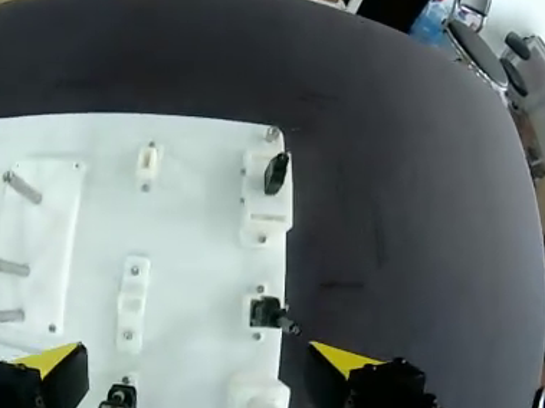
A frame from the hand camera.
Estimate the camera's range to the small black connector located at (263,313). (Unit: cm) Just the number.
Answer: 15.9
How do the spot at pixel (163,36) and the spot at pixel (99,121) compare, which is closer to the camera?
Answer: spot at pixel (99,121)
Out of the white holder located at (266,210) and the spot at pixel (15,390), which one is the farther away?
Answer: white holder located at (266,210)
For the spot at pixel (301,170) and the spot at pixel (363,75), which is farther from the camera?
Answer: spot at pixel (363,75)
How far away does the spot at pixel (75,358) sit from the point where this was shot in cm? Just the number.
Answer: 7.5
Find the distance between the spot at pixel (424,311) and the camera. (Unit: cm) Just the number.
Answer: 22.6
